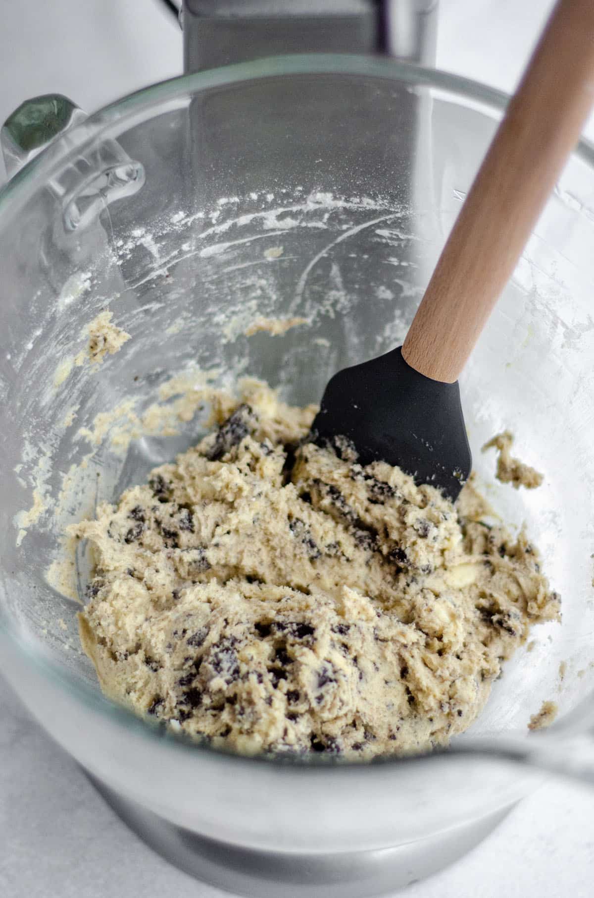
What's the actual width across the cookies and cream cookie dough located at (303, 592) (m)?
0.171 metres
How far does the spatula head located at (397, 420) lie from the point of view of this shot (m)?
0.400 metres
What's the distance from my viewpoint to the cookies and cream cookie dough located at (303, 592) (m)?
0.394 metres
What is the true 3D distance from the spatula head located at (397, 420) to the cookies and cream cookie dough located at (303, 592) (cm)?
7.4 centimetres
